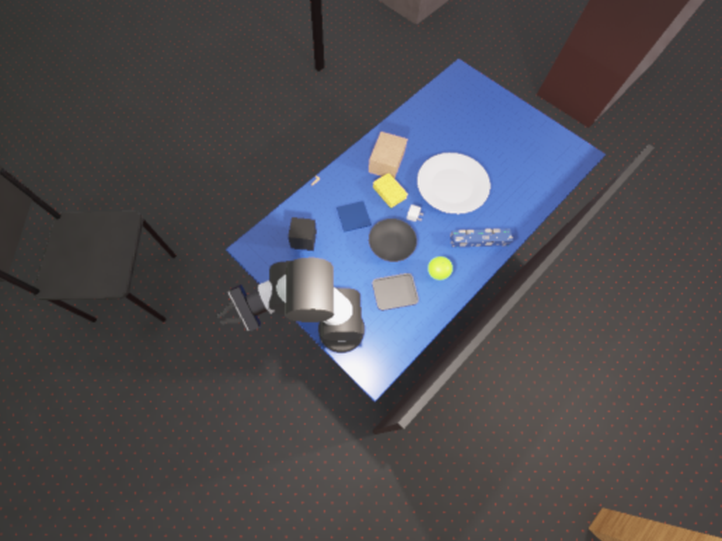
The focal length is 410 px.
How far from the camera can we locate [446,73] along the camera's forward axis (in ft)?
5.580

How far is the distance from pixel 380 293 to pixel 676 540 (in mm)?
1342

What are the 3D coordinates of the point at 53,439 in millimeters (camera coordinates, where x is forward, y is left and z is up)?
(1931, 1503, -827)

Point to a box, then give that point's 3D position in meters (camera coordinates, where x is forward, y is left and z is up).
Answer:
[481, 237], at (1.373, -0.392, 0.108)

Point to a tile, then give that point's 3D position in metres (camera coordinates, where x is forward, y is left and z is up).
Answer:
(353, 216), at (1.422, 0.025, 0.186)

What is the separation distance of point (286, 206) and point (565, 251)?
5.763 feet

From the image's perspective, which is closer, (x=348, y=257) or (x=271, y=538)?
(x=348, y=257)

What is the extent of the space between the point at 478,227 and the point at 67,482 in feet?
7.100

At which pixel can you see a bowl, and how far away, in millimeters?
(393, 240), 1396 millimeters

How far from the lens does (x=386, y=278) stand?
1.334 meters

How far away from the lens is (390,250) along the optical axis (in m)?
1.381

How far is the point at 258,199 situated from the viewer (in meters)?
2.496

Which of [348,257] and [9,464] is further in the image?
[9,464]

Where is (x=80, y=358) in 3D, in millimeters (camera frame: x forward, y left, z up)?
(2085, 1475, -460)

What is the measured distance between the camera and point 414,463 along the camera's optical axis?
1.975 metres

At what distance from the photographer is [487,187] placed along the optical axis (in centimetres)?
147.2

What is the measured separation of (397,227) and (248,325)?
60.1cm

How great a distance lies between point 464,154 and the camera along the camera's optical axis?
5.078 feet

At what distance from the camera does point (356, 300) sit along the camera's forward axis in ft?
3.597

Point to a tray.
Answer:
[394,292]
